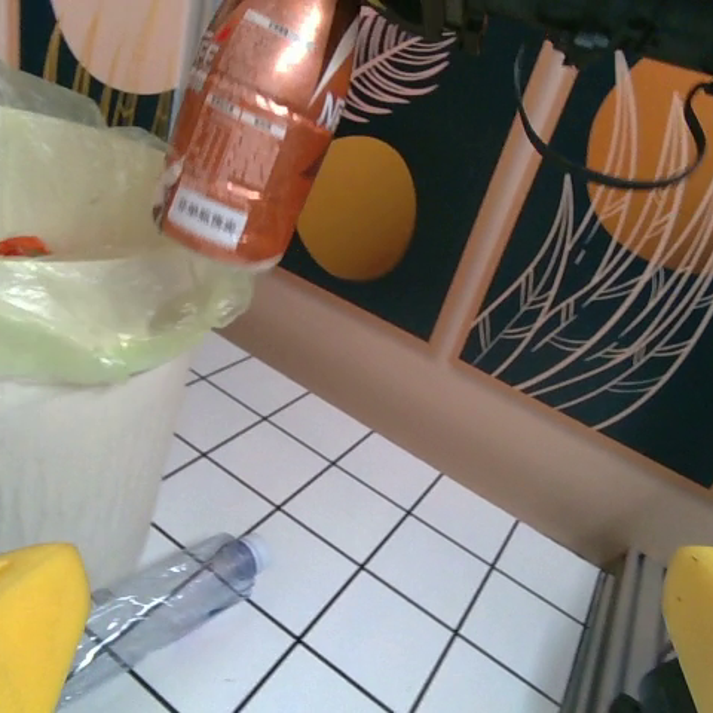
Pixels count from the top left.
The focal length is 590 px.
wrist view, fingers at the bottle located at (159,605), up or down?
(A) up
(B) down

B

In the left-right direction, how far is the bottle located at (159,605) from the fingers?
(A) left 16.3 cm
(B) right 16.3 cm

A

How far forward along the gripper's pointing direction does the bottle located at (159,605) sit relative to the gripper's fingertips?
(A) 25.0 cm
(B) 15.2 cm

A

